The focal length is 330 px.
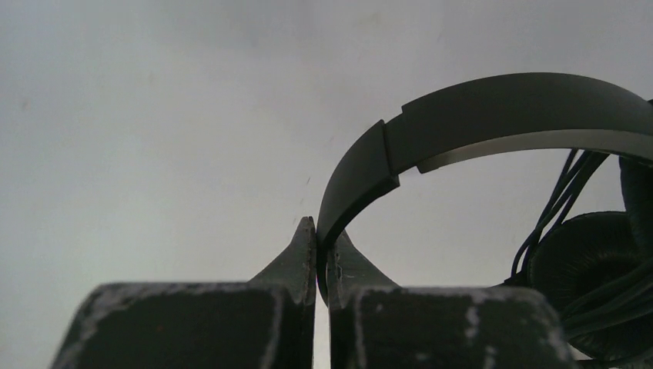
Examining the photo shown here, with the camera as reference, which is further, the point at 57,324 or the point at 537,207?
the point at 537,207

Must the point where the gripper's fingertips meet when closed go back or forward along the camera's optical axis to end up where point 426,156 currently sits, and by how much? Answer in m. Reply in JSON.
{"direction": "back", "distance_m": 0.070}

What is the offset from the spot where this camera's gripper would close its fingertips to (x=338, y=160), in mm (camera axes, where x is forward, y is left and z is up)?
(89, -9, 36)

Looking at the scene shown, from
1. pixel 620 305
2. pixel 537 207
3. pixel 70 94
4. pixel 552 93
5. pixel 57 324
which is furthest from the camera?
pixel 537 207

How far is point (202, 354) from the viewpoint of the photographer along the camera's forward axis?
3.0 centimetres

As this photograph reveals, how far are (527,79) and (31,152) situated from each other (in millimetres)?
266

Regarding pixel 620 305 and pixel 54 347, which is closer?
pixel 620 305

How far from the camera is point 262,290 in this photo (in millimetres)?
35

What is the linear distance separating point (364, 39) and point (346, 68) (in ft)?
0.071

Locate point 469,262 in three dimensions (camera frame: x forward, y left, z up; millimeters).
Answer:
(281, -119, -66)

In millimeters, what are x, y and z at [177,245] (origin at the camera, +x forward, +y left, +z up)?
(236, 109, -43)

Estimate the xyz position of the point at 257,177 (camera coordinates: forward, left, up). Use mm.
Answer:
(232, 50, 5)

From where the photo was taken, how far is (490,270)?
0.286 meters

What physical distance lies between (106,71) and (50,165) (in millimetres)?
71

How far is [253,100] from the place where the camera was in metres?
0.218

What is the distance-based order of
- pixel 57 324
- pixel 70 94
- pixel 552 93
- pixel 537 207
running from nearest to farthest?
pixel 552 93 < pixel 70 94 < pixel 57 324 < pixel 537 207

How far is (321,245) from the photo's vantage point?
106mm

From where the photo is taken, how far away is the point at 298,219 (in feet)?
0.805

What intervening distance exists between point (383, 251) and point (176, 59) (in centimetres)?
20.0

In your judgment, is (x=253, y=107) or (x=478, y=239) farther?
(x=478, y=239)

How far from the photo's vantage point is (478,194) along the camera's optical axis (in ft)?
0.867

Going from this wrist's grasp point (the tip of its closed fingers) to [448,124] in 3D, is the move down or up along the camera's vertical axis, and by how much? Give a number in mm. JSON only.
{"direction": "up", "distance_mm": 33}

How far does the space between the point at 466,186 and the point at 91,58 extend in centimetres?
27.0

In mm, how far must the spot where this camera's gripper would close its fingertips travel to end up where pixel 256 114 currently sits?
107

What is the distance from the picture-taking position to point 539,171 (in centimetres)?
26.7

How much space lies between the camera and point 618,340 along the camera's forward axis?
0.139m

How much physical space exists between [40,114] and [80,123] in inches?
0.87
